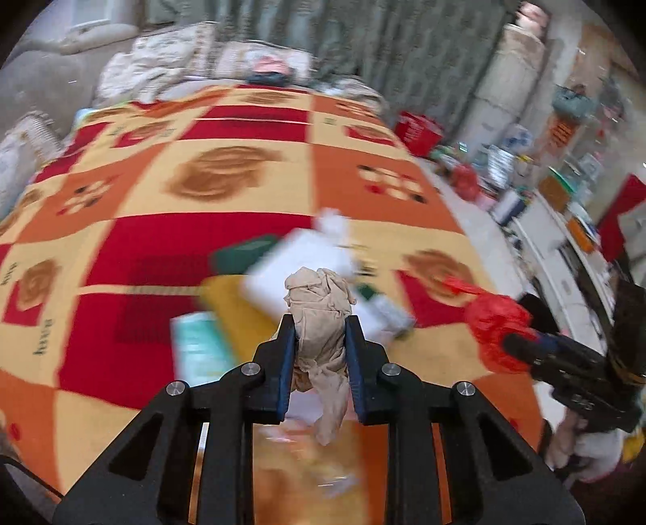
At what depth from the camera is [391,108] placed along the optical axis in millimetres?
1839

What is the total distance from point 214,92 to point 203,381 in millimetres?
941

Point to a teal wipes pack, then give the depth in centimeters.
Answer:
(198, 347), 18.4 centimeters

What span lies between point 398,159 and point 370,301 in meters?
0.47

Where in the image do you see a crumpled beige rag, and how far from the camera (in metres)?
[319, 307], 0.131 metres

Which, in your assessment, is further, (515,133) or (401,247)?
(515,133)

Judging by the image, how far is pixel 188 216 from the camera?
30.9 cm

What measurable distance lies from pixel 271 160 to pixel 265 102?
411 millimetres

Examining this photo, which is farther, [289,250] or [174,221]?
[174,221]

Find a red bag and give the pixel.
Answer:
[497,323]

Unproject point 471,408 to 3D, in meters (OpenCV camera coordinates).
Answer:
(0.045, 0.043, 0.055)

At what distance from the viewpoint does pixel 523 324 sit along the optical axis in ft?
0.51

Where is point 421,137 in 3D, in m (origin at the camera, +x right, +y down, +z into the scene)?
(0.885, -1.101, 1.839)

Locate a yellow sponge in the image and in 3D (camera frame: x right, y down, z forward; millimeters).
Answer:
(230, 299), at (-76, 30, 201)

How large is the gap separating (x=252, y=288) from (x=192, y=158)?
0.35 metres

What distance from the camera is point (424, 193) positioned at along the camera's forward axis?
50.0 cm

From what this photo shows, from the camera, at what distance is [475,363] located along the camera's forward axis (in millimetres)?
265

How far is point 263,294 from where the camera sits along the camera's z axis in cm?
19.2

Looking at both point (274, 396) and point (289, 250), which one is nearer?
point (274, 396)

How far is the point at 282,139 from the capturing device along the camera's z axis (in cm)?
50.7

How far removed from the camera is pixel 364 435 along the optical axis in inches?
7.57
